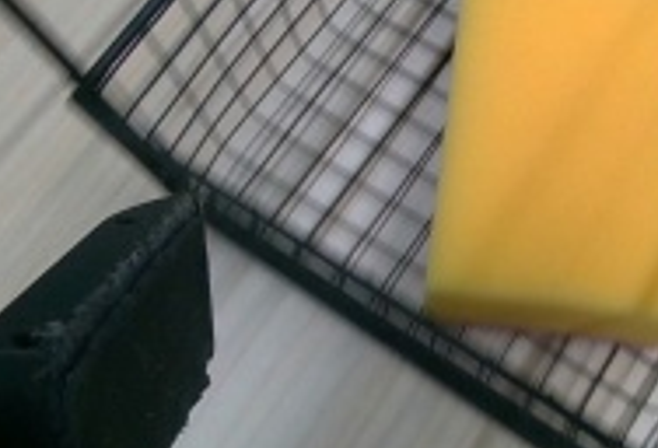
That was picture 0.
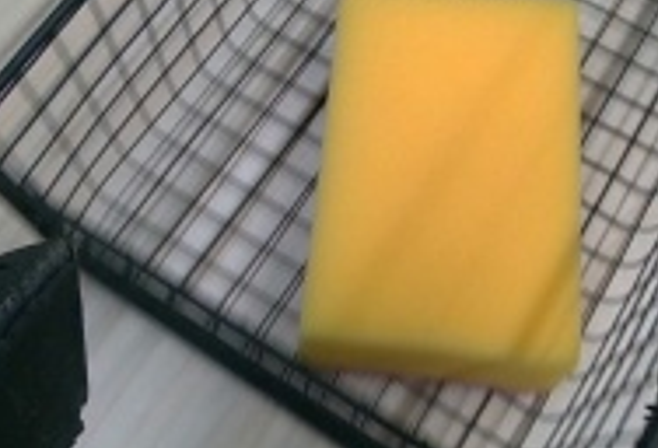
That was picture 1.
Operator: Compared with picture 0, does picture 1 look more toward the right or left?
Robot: right
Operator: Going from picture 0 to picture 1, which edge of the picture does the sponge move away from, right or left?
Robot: right
